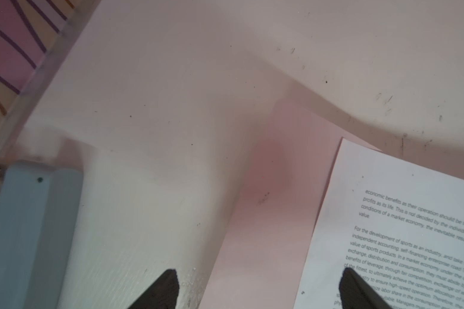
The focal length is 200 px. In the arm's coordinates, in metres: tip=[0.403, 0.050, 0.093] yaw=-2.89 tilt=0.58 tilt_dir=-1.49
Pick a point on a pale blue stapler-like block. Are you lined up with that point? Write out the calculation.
Pale blue stapler-like block: at (27, 235)
Spot straight below the gripper: (243, 241)
Offset right in the picture: about -0.143 m
Offset up in the picture: about 0.015 m
Picture right, in the arm's axes = (cos(yaw), sin(yaw)) = (cos(-2.89), sin(-2.89)) = (-0.969, -0.249)
Picture up, in the arm's axes = (-sin(yaw), cos(yaw)) = (0.249, -0.969)
Move = offset right * picture right + offset up * picture up = -0.143 * (-0.969, -0.249) + 0.015 * (0.249, -0.969) = (0.142, 0.021) m
Target = tip + move = (0.403, 0.050) + (0.142, 0.021) = (0.545, 0.071) m
Length of the move = sqrt(0.142^2 + 0.021^2) = 0.144 m
Lined up (within 0.02 m)? 0.144 >= 0.02, so no
